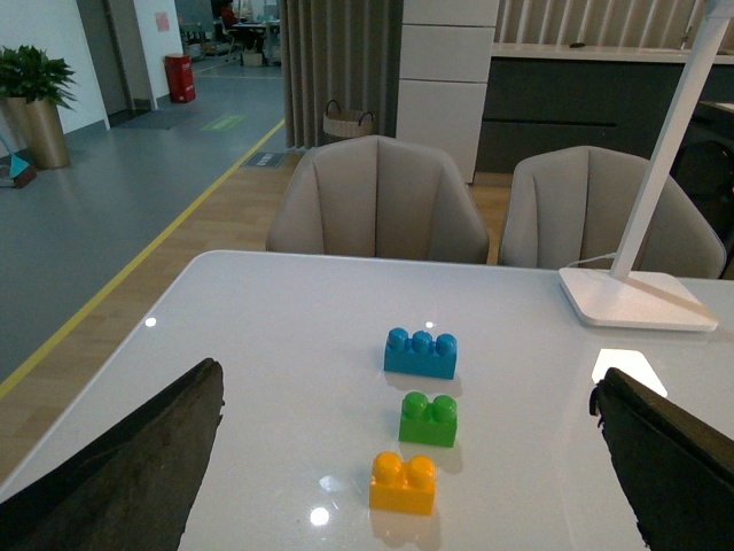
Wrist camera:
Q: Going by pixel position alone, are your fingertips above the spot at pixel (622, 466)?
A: Yes.
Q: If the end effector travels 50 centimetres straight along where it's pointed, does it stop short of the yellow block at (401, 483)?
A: No.
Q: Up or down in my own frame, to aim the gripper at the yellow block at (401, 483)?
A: Down.
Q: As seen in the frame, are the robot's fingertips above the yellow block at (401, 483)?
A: Yes.
